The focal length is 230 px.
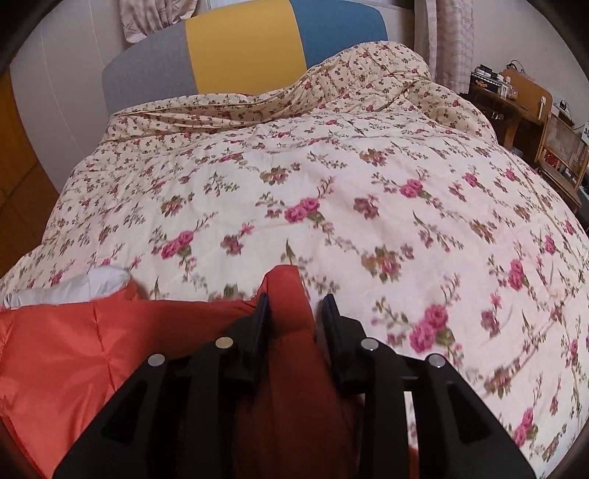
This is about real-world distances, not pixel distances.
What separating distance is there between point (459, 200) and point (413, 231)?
7.5cm

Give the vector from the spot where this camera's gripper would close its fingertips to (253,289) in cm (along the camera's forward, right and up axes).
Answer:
(1.0, -2.6, 1.0)

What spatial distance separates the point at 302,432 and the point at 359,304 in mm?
79

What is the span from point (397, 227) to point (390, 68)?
2.702 ft

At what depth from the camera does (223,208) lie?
18.5 cm

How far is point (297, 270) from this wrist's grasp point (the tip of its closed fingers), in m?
0.024

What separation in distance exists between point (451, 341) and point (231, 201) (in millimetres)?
194

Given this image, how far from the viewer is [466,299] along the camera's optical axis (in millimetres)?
113

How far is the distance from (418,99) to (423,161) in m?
0.632

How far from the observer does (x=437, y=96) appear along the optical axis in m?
0.503

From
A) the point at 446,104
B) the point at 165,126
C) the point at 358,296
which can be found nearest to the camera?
the point at 358,296

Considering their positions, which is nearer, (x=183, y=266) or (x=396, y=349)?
(x=396, y=349)

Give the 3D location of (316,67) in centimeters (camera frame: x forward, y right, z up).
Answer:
(58.6, 7.7, 60.5)

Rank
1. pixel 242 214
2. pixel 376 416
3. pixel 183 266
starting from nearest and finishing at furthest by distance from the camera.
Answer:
1. pixel 376 416
2. pixel 183 266
3. pixel 242 214

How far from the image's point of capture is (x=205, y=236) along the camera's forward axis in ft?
0.555

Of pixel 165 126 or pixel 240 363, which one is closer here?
pixel 240 363

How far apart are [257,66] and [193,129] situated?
0.308 meters

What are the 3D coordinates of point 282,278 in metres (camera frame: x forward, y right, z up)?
(0.130, -0.007, -0.018)

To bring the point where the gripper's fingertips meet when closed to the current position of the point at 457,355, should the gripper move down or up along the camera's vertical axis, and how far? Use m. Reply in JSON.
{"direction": "down", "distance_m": 0.025}

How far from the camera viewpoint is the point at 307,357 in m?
0.094

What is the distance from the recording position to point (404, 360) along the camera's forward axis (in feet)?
0.229

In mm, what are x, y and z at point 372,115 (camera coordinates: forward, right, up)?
(439, 183, 306)

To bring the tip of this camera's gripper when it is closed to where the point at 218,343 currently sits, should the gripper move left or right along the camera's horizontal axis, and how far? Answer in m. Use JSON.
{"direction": "left", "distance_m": 0.029}

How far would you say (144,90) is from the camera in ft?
1.751

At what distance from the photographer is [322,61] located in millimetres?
601

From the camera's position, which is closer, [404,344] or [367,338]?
[367,338]

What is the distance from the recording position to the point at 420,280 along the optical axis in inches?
4.99
